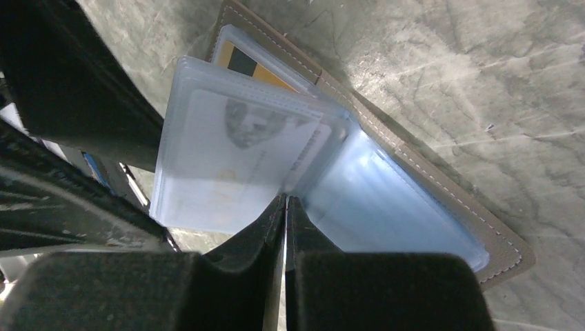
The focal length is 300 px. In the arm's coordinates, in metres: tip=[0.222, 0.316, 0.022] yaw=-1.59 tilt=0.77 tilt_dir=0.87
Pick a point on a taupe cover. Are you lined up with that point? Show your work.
Taupe cover: at (512, 260)
Where the gripper would land, going straight down: (299, 193)
Gap right in the image ~ 0.094 m
Gap up in the image ~ 0.003 m
Image right, in the arm's axes = (cos(yaw), sin(yaw)) = (cos(-1.59), sin(-1.59)) = (-0.019, -1.000)
Image up, in the arm's axes = (-sin(yaw), cos(yaw)) = (1.000, -0.019)
Move = gap right * image right + gap up * image up = 0.094 * (-0.019, -1.000) + 0.003 * (1.000, -0.019) = (0.001, -0.094) m
New position = tip + move = (0.222, 0.316) + (0.001, -0.094) = (0.223, 0.222) m
Distance to move = sqrt(0.001**2 + (-0.094)**2) = 0.094 m
Lined up (within 0.02 m)? 0.094 >= 0.02, so no
